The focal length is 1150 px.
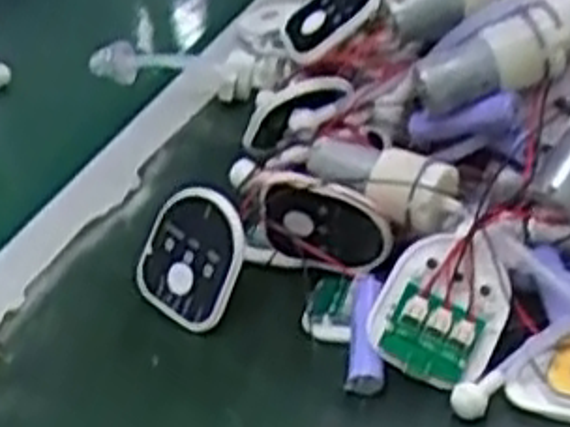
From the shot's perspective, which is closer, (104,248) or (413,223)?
(413,223)

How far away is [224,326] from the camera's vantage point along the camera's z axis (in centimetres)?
49.9

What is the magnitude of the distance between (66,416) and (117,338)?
0.060m

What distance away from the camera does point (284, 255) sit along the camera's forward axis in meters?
0.522

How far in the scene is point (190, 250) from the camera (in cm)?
50.0

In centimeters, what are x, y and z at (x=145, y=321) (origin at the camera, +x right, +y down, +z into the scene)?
(-6.2, 4.8, 51.3)

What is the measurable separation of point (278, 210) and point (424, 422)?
4.40 inches

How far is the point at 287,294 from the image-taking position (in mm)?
513

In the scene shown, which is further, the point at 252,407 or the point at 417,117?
the point at 417,117

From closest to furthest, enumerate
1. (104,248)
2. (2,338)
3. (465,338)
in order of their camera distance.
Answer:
(465,338) < (2,338) < (104,248)

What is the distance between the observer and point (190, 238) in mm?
500

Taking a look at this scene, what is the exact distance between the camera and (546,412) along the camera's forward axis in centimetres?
43.1

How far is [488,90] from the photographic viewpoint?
486 millimetres

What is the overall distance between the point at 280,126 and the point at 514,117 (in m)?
0.112

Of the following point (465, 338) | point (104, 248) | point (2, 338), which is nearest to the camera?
point (465, 338)

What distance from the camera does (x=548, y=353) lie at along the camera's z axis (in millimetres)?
451

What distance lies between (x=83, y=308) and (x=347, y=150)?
0.455 ft

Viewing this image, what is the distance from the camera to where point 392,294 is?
0.454m

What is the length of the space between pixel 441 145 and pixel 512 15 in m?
0.068

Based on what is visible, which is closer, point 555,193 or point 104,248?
point 555,193

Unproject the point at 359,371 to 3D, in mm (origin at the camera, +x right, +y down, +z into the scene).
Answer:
(29, 63, 453)

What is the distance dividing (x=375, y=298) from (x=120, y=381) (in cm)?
10.9

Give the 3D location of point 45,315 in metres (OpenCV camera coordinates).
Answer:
(-0.105, 0.045, 0.509)
